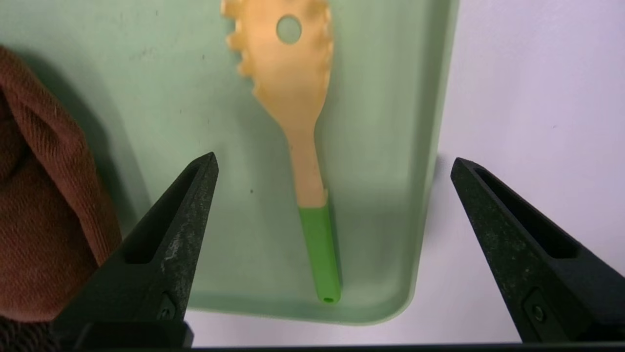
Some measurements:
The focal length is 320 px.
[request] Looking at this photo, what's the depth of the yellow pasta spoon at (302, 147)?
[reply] About 5.1 inches
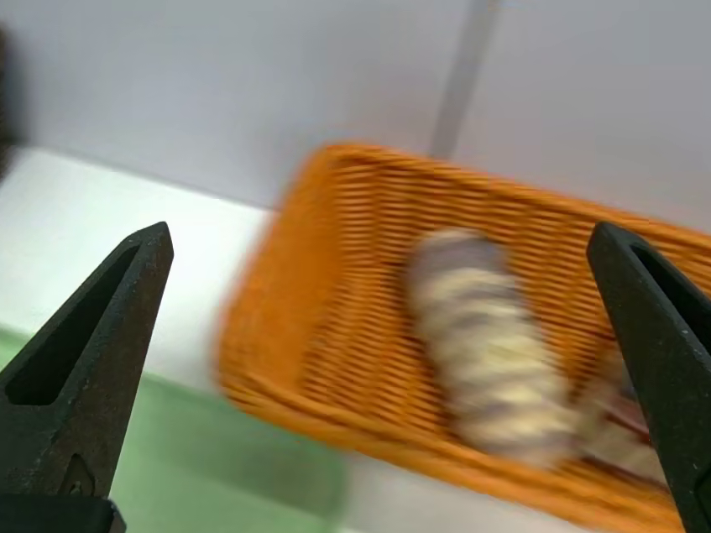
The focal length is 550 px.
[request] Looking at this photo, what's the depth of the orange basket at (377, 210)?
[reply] About 14.7 inches
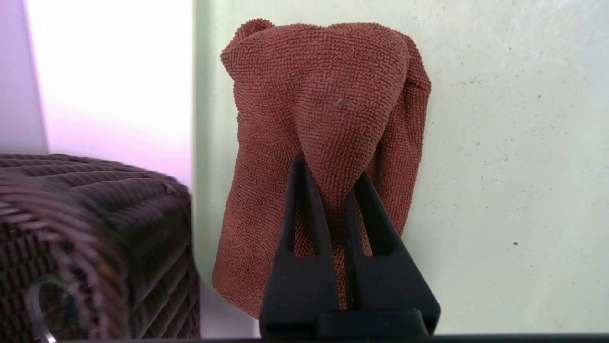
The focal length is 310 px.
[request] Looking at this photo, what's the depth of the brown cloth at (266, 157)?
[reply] About 4.9 inches
